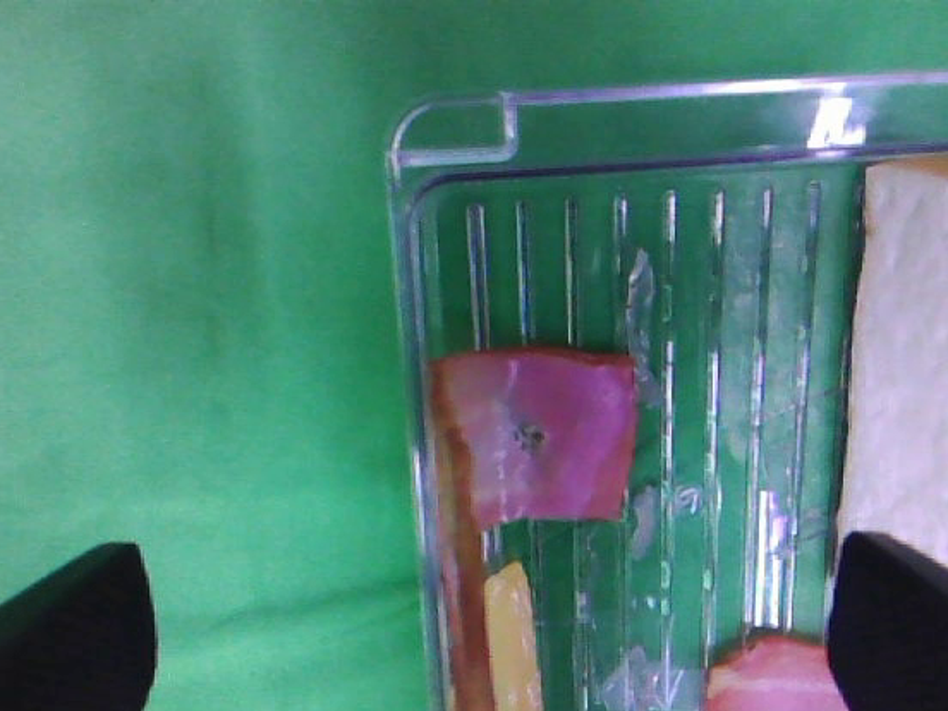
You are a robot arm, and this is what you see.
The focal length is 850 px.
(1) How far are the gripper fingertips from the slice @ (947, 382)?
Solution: Around 10.9 cm.
